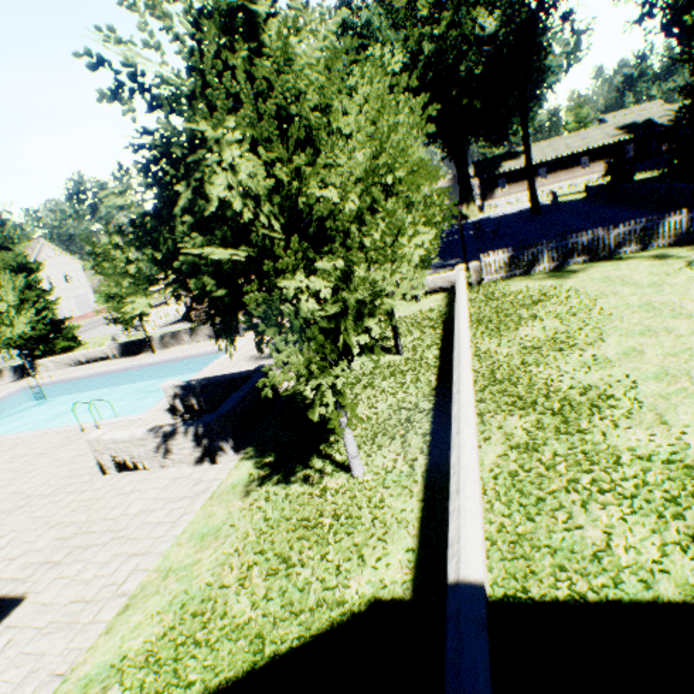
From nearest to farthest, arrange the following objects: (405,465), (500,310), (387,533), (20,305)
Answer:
(387,533) → (405,465) → (500,310) → (20,305)

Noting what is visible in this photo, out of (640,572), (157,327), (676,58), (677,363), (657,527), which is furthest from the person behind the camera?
(676,58)

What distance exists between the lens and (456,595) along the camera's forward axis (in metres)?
4.20

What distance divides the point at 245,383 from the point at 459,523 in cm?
779

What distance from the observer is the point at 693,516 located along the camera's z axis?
5.43m

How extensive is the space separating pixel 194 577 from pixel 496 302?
1403 centimetres

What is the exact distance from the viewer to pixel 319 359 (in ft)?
20.7

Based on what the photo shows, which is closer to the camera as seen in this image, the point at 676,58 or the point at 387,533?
the point at 387,533

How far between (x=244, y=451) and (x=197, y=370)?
1350 centimetres

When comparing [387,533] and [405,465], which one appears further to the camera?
[405,465]

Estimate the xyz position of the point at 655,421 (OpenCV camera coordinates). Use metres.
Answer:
(5.09, 1.26, 7.55)

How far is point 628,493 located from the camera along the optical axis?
611 cm

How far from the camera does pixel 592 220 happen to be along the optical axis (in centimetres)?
3079

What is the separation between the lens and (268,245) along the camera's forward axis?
6222mm

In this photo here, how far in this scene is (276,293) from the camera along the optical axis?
6.39m

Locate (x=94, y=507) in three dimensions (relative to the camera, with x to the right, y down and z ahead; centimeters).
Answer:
(-544, 347, 941)

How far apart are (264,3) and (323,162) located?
197 cm

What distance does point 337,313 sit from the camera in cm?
655

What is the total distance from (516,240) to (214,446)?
27.1 meters

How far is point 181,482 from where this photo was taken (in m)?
9.55

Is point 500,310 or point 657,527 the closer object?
point 657,527

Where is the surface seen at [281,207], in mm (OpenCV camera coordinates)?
(-922, -1899, 6371)

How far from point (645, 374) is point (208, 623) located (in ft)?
29.6
